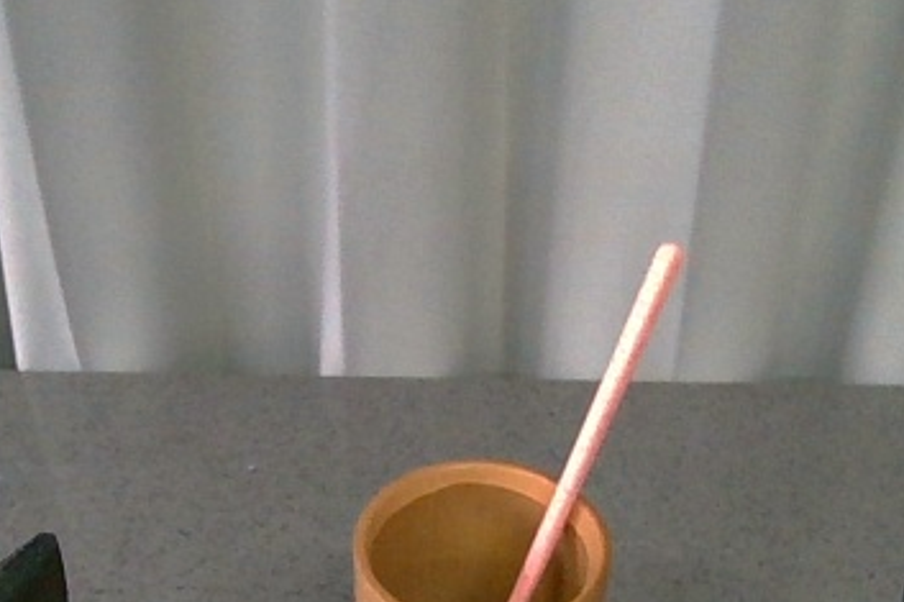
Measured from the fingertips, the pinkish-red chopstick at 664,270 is 22.7 centimeters away.
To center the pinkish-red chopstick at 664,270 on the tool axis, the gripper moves 7.7 centimeters right and 6.8 centimeters down.
